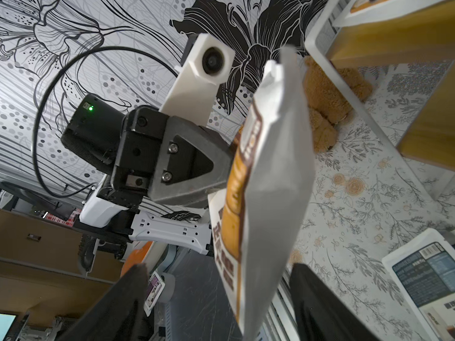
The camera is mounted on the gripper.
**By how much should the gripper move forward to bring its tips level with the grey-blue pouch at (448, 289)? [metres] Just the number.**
0.110

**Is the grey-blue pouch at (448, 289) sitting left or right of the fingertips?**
right

